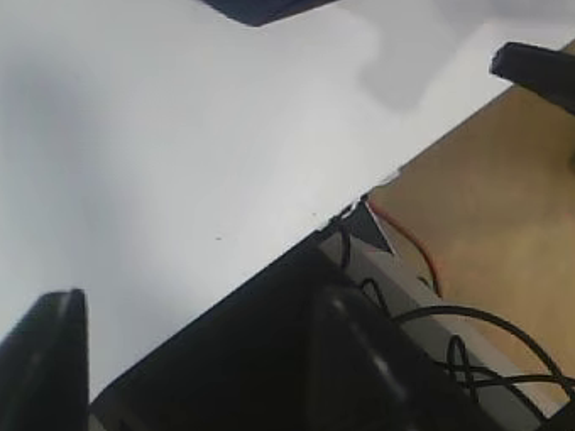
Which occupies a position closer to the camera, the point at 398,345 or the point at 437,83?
the point at 398,345

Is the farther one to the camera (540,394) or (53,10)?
(540,394)

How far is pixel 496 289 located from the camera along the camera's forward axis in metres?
1.358

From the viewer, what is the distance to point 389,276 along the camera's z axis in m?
0.933

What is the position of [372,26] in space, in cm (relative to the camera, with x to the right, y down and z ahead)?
(3.8, -8.5, 37.4)

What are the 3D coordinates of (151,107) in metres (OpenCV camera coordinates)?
(-0.055, -0.044, 0.334)

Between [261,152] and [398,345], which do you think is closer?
[398,345]

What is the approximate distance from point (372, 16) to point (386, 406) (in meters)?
0.304

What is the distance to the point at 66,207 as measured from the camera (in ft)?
1.067

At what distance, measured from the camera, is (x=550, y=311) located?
4.642 feet

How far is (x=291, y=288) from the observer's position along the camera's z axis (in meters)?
0.829

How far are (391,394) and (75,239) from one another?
25.6cm

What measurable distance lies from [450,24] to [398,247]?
0.886 metres

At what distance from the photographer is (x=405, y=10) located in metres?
0.380

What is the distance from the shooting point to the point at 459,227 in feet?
4.285

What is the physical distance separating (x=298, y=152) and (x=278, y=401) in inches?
16.34

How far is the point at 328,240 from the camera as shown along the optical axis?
99.2 centimetres

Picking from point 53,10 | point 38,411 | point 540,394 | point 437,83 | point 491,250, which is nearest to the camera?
point 38,411

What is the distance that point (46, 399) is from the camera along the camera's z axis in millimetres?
91

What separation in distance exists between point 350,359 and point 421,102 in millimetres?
304

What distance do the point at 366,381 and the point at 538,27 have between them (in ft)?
1.159

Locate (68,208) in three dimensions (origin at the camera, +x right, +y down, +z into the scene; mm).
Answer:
(-87, -2, 326)

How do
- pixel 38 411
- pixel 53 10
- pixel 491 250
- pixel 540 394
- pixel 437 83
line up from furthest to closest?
1. pixel 491 250
2. pixel 540 394
3. pixel 437 83
4. pixel 53 10
5. pixel 38 411
